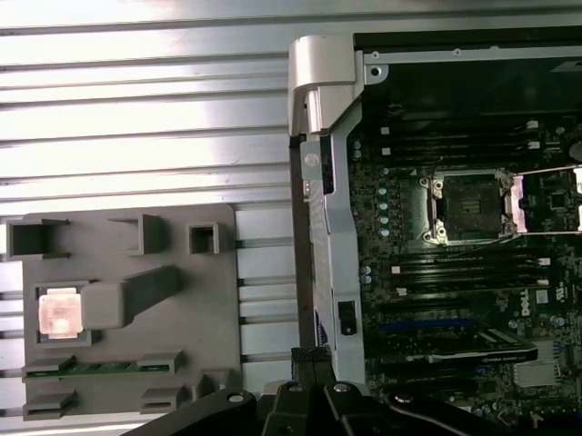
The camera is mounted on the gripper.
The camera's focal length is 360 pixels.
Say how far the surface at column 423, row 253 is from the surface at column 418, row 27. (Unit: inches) 9.7 in
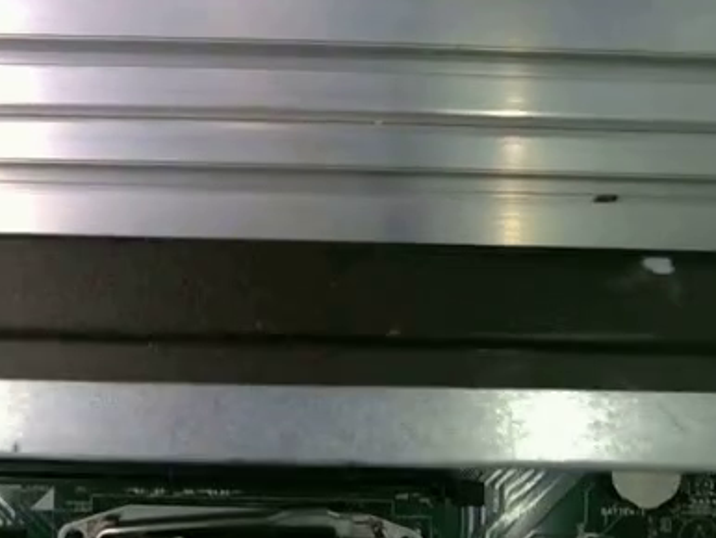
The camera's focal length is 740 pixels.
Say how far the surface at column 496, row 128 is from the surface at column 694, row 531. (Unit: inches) 5.3 in
